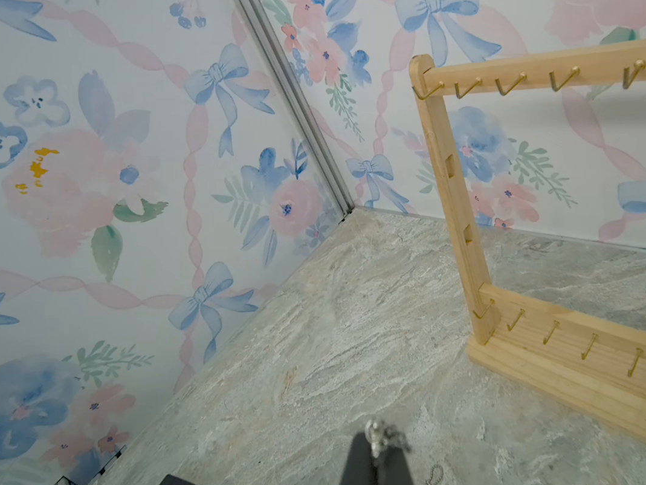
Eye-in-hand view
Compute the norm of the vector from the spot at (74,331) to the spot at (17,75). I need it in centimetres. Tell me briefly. Roughly 37.2 cm.
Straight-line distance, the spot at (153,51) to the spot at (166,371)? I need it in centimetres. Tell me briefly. That's roughly 55.0 cm.
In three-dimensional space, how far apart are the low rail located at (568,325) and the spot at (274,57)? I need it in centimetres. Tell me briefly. About 72.9 cm, straight-line.
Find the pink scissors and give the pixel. The camera can't see the pink scissors from here.
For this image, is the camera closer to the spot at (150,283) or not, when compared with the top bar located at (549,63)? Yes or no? No
